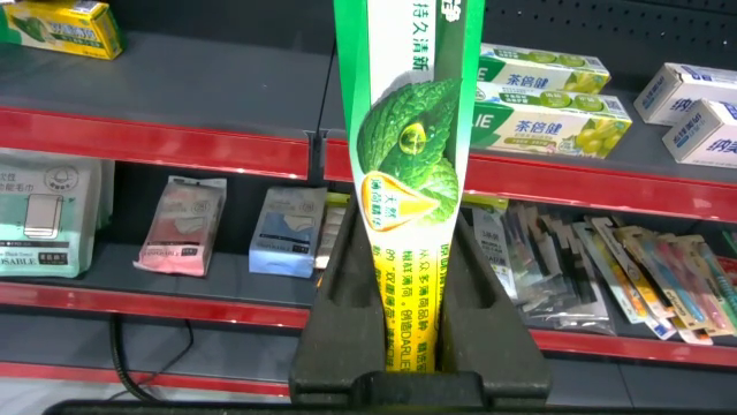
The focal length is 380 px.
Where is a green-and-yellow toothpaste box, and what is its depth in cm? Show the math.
Position in the image: (531, 120)
Edge pixels: (549, 153), (555, 91)
Size in pixels = sqrt((555 - 549)**2 + (153 - 91)**2) = 62 px
Real size ~ 5.7 cm
Depth = focal length * real size / size in pixels = 380 * 5.7 / 62 = 34.9 cm
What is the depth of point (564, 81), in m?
0.386
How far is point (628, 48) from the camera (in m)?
0.541
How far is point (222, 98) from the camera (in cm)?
37.2
